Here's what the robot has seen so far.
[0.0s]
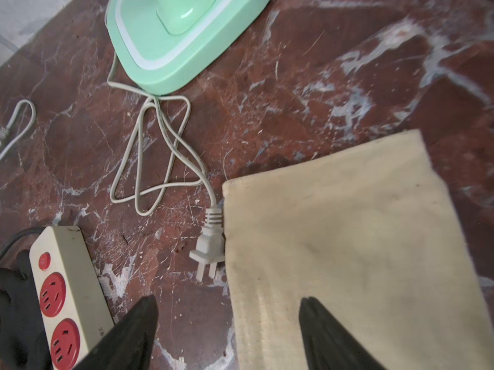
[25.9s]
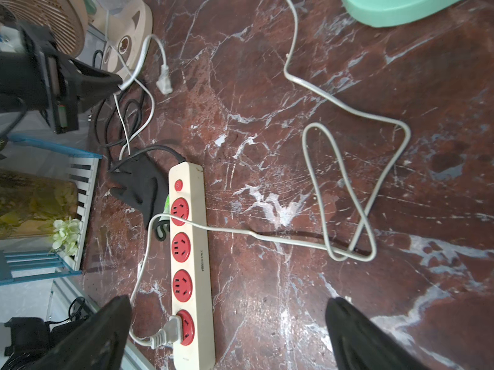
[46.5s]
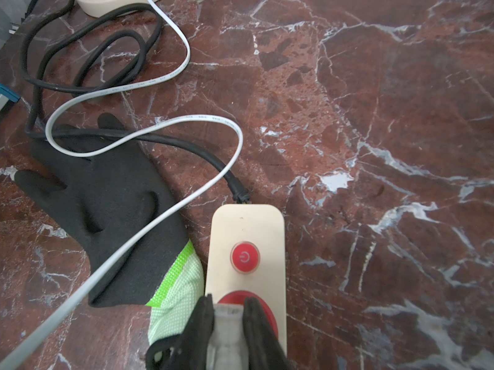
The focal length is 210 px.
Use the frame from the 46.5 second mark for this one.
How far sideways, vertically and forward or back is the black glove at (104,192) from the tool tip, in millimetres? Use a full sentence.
For the jaws to reach the black glove at (104,192), they need to travel 109 millimeters left, 2 millimeters up and 99 millimeters forward.
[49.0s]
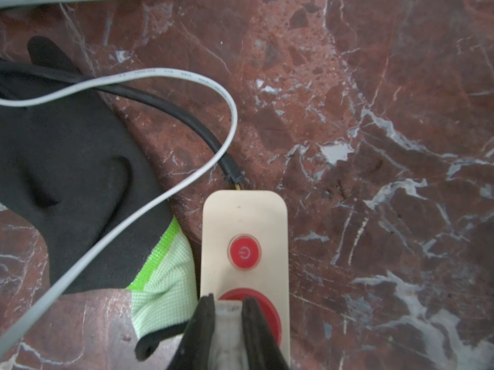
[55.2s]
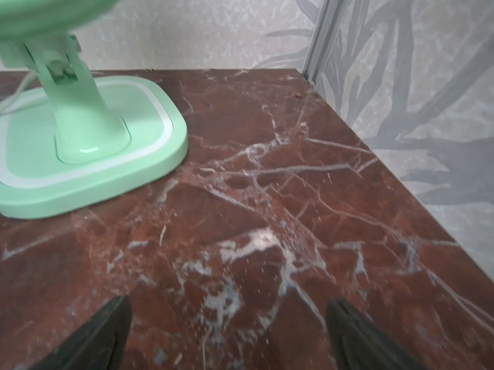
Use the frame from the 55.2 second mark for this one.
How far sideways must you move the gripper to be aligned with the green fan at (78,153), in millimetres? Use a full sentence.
The sideways correction needed to align the end effector with the green fan at (78,153) is 136 millimeters left.
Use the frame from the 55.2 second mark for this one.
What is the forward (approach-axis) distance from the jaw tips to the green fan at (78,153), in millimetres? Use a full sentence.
Counting only the direction the gripper points, the green fan at (78,153) is ahead of the jaw tips by 118 millimeters.
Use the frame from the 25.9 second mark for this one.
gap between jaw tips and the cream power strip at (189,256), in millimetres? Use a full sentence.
The gap between the jaw tips and the cream power strip at (189,256) is about 184 millimeters.
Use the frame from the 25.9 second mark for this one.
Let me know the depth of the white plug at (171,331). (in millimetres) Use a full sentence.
The z-distance from the camera to the white plug at (171,331) is 246 millimeters.
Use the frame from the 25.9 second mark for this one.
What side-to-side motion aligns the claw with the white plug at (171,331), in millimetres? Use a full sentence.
I need to move sideways to line up with the white plug at (171,331), and the move is 67 millimeters left.
